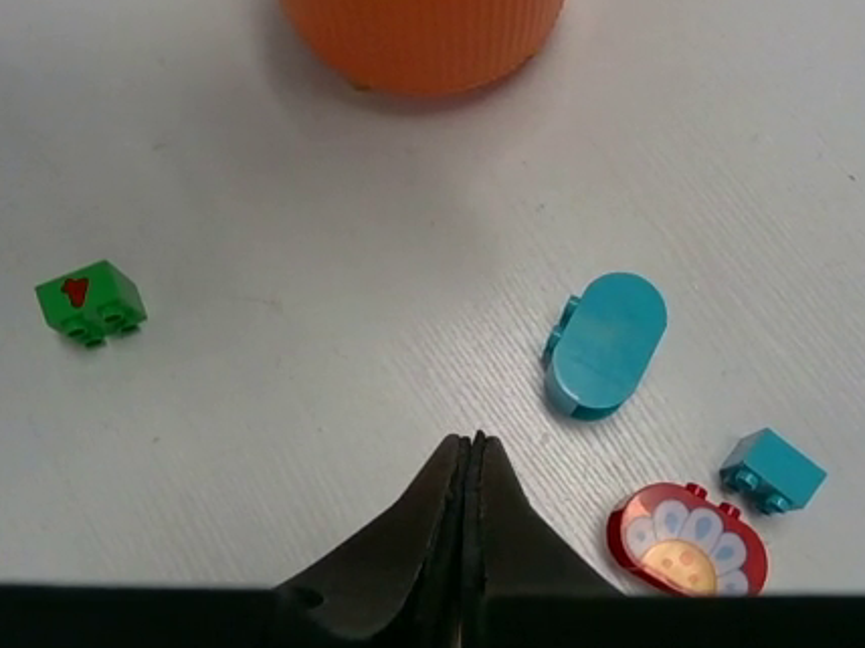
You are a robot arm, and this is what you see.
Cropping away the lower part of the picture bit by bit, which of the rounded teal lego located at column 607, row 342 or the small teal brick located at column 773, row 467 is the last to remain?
The rounded teal lego
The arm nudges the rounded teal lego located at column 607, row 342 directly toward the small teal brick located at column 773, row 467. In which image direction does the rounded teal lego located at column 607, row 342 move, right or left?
Right
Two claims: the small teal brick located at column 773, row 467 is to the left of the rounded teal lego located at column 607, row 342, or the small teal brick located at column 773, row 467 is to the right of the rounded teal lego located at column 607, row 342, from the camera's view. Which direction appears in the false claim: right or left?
Left
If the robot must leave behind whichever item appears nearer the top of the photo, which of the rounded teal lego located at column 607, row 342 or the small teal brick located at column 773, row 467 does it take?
The small teal brick
